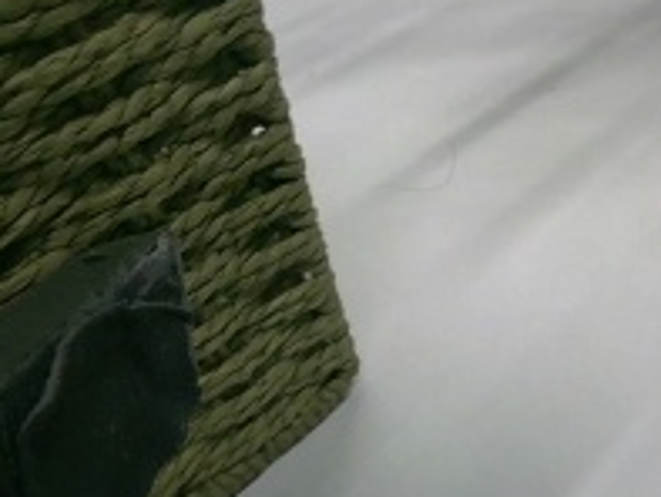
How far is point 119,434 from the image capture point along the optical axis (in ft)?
0.266

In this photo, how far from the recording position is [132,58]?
113 millimetres

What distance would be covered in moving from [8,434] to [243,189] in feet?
0.255

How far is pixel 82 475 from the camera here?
0.245 ft

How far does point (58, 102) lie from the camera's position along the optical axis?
0.110 metres

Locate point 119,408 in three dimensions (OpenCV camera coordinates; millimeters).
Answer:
(-22, 17, 81)

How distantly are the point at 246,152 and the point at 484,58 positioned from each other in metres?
0.193

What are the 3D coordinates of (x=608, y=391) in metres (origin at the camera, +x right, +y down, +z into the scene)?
(0.066, 0.034, 0.163)

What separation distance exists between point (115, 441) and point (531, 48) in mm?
265

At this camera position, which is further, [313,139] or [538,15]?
[538,15]

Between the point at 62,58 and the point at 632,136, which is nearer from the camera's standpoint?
the point at 62,58

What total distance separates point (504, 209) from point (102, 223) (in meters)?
0.135

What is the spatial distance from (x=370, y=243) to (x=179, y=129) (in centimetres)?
10.5

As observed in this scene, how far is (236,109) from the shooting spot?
0.128 metres

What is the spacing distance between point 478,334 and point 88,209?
0.103 metres

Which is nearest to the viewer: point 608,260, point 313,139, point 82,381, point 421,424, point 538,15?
point 82,381

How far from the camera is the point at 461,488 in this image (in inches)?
5.99

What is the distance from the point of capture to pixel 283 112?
5.27 inches

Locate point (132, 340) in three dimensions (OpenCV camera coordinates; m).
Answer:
(-0.021, 0.010, 0.084)

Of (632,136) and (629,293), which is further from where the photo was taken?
(632,136)

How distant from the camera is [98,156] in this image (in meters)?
0.116

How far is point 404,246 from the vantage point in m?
0.217

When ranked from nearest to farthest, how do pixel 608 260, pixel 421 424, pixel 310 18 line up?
1. pixel 421 424
2. pixel 608 260
3. pixel 310 18
